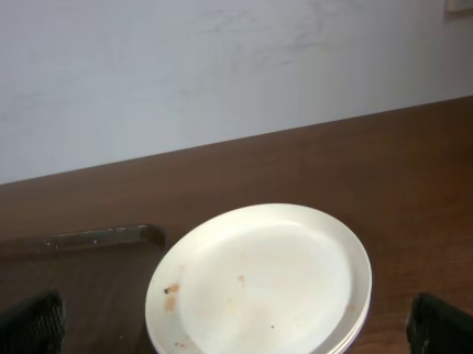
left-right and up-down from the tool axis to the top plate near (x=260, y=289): right: 2.1 centimeters, down: 14.4 centimeters
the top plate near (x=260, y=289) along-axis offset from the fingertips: 16.8 centimeters
